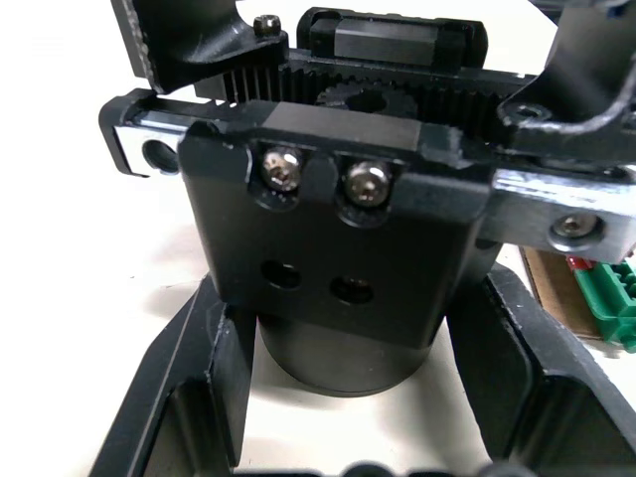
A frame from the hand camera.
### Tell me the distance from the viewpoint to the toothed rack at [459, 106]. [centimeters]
I'd say 6.7 cm.

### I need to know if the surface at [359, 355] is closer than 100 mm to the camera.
yes

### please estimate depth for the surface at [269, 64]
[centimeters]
It's 7.0 cm away.

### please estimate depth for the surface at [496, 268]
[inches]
It's roughly 2.9 in from the lens.

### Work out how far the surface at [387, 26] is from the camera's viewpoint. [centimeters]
About 7.2 cm from the camera.

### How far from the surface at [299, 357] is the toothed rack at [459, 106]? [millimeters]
About 55 mm apart.

